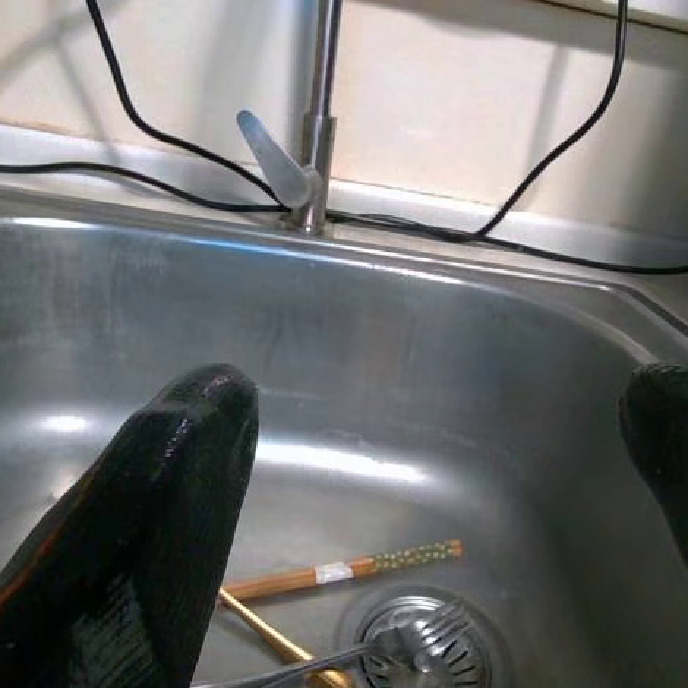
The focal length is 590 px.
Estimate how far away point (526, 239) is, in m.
0.534
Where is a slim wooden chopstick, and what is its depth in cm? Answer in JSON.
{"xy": [312, 577], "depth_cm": 36.6}
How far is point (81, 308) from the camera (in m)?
0.383
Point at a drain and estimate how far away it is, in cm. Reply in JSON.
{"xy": [467, 674], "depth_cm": 33.4}
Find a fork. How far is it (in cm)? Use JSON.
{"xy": [432, 633], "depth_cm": 35.3}
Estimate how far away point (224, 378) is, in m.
0.091
